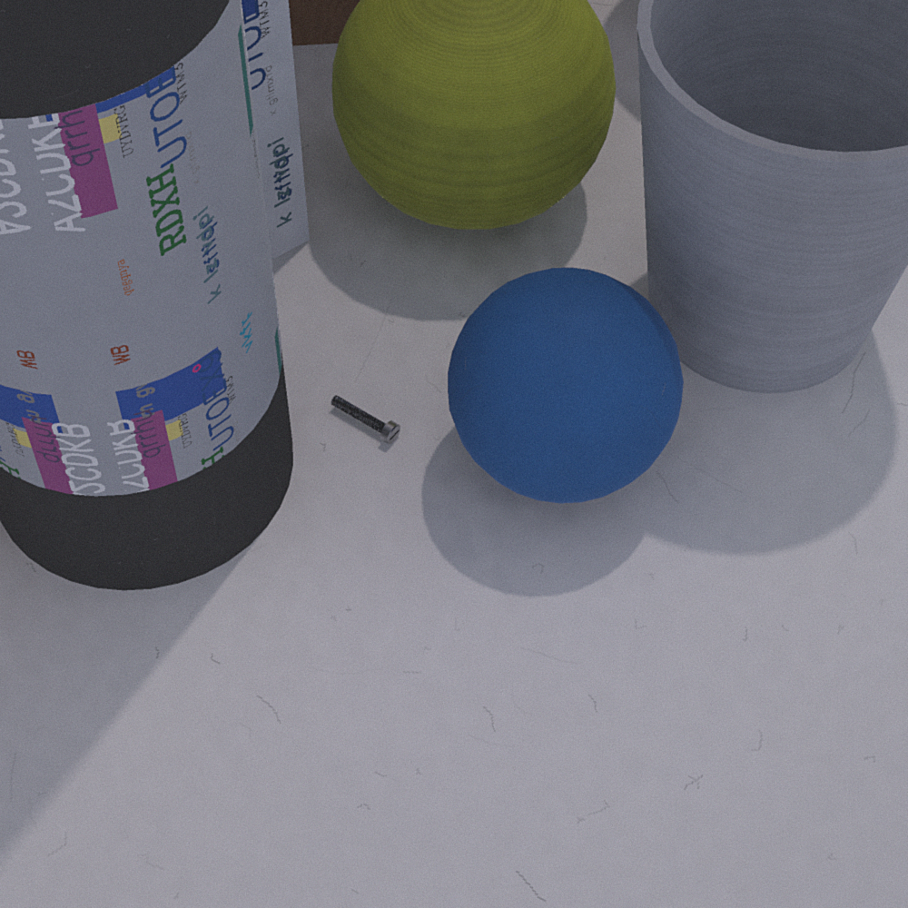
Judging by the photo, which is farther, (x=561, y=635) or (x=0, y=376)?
(x=561, y=635)

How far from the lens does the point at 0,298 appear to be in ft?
1.02

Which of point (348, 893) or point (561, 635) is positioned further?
point (561, 635)

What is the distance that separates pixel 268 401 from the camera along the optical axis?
0.38 m

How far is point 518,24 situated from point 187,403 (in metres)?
0.14

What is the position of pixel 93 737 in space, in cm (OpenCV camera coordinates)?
(-8.2, 6.4, 37.2)

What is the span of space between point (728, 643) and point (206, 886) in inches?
5.21

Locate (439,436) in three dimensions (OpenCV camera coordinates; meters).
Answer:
(-0.004, -0.005, 0.424)

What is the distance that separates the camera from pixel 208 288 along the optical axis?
12.91 inches

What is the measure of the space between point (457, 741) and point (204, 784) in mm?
57

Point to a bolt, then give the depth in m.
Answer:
[369,419], 0.421 m

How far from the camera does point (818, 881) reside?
35.4 centimetres

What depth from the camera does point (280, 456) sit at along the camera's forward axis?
399mm

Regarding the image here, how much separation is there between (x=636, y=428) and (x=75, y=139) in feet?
0.49

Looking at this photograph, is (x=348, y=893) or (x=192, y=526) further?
(x=192, y=526)

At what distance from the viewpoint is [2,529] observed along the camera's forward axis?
40.5 centimetres

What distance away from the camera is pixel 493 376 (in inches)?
14.78

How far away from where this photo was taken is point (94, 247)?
11.88 inches
